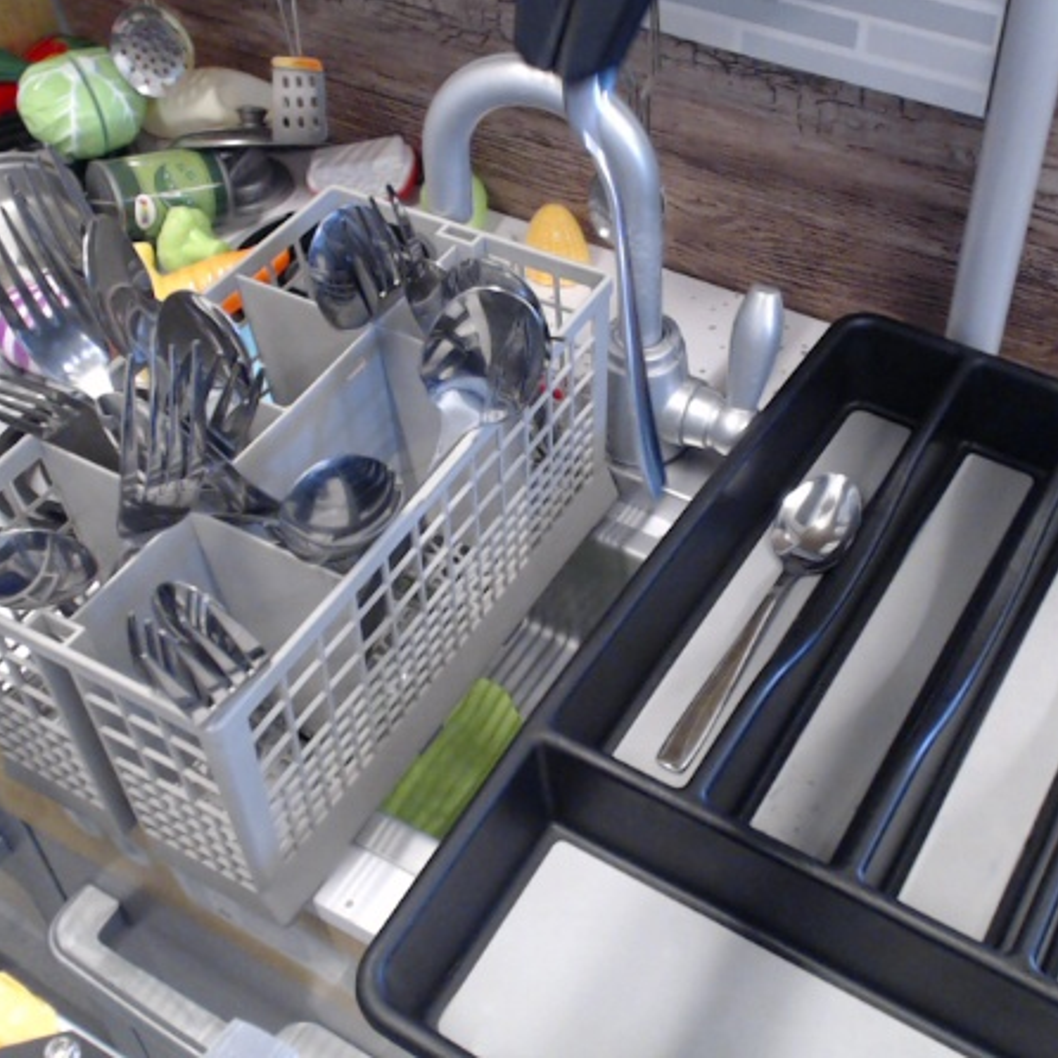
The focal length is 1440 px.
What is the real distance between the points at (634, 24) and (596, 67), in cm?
2.4
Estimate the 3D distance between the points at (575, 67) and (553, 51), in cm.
2.3
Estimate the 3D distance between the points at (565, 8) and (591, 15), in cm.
2.5
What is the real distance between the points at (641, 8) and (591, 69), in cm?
2.7
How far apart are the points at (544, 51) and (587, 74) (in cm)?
1.8
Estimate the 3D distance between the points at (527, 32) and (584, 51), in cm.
1.6
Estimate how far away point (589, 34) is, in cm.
37.5
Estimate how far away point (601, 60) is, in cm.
37.8
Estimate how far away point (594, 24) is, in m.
0.374
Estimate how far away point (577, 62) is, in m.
0.379
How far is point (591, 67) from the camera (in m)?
0.379
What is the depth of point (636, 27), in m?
0.394
